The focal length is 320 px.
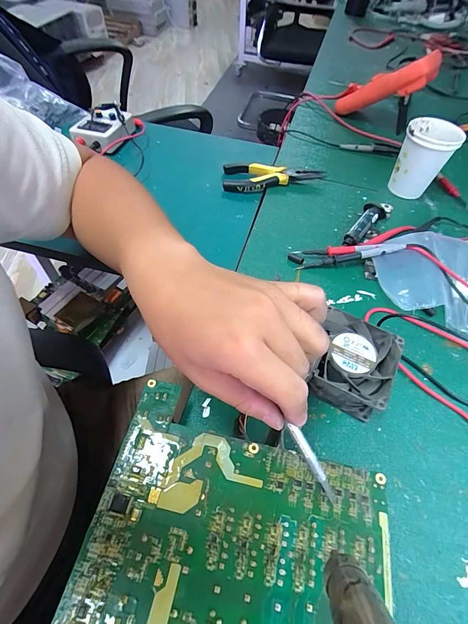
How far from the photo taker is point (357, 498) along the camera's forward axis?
0.23 metres

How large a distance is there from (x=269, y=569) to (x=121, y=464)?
0.400ft

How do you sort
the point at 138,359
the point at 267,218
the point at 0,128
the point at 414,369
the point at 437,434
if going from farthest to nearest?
1. the point at 138,359
2. the point at 267,218
3. the point at 414,369
4. the point at 437,434
5. the point at 0,128

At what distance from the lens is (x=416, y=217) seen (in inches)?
18.68

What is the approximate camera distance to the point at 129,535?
211mm

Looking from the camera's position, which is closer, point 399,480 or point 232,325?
point 232,325

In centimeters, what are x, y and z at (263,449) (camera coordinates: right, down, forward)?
(2.3, 10.6, 24.6)

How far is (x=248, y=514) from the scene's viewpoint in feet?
0.72

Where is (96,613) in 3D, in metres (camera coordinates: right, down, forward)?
(-0.081, 0.177, 0.189)

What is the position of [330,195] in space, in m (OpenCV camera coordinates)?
(0.148, -0.180, 0.493)

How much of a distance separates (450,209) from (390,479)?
0.42 metres

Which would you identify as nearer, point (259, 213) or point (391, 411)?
point (391, 411)

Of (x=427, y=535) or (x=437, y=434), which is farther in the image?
(x=437, y=434)

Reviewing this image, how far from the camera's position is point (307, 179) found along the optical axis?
19.45 inches

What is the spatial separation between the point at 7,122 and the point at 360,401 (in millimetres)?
365

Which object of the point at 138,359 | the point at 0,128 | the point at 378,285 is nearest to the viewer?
the point at 0,128

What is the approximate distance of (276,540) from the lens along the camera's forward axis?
21.3 centimetres

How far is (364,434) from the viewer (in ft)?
0.95

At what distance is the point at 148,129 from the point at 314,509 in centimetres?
62.6

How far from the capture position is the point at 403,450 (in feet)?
0.94

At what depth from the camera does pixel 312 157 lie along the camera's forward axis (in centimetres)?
54.8

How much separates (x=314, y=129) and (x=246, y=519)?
0.64 metres

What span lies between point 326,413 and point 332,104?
640mm
